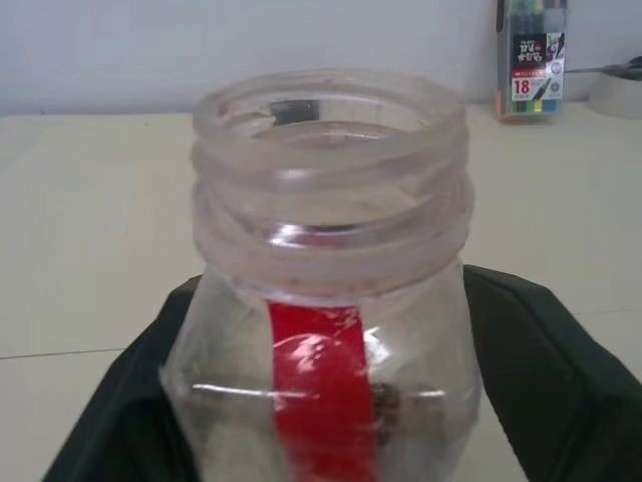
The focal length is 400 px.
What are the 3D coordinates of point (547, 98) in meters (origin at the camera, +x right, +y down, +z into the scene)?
(0.289, -0.184, 0.499)

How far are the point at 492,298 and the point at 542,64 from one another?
1.766 ft

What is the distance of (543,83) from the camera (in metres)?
0.496

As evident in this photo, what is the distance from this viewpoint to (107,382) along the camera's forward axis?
65mm

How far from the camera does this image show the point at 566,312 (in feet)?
0.231

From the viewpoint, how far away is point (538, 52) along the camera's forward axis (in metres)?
0.492

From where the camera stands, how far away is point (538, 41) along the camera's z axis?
49.2cm

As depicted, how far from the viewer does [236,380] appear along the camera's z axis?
0.070 meters

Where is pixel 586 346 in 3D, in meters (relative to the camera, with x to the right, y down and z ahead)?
(0.043, 0.017, 0.063)

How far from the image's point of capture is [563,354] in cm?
6.2

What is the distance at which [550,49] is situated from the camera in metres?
0.493

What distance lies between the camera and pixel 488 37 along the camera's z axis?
20.91 inches

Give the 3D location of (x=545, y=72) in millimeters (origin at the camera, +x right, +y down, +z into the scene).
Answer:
(285, -215, 494)
